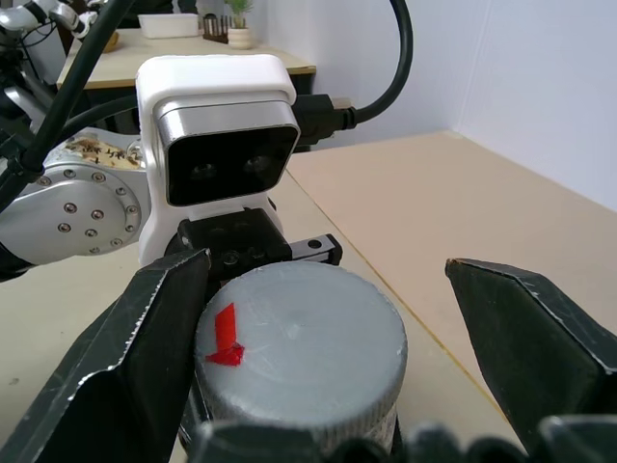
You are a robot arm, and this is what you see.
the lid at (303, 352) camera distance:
7.9 cm
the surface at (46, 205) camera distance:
17.4 cm
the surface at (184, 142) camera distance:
10.3 cm
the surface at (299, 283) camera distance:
9.5 cm
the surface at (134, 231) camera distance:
19.9 cm
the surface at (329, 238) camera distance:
15.9 cm
